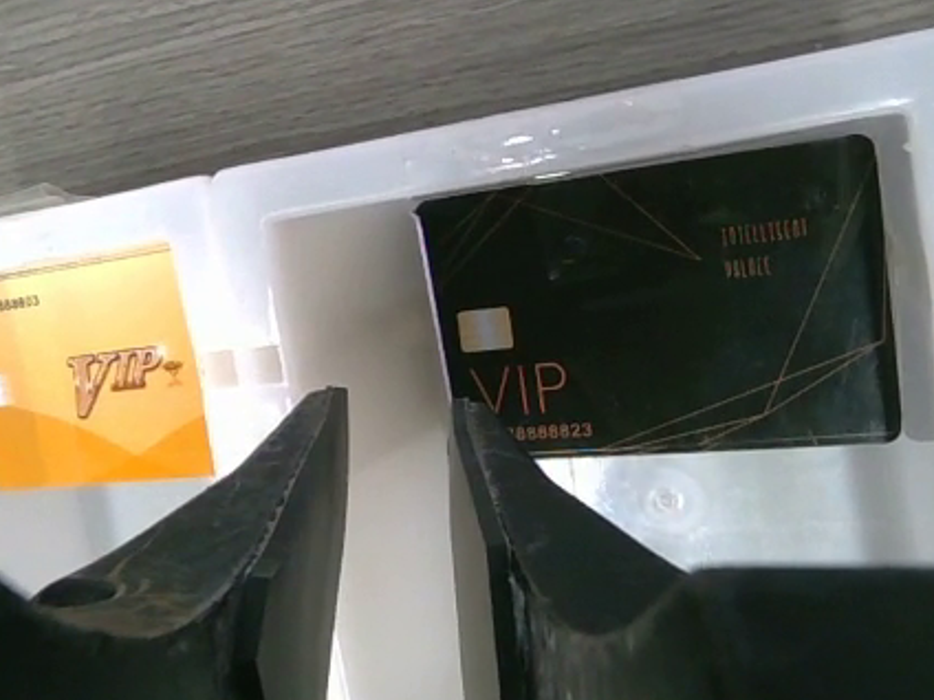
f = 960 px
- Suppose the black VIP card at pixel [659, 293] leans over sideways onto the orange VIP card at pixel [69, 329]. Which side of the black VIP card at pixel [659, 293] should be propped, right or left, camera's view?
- Left.
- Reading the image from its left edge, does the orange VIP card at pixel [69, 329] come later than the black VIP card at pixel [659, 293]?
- No.
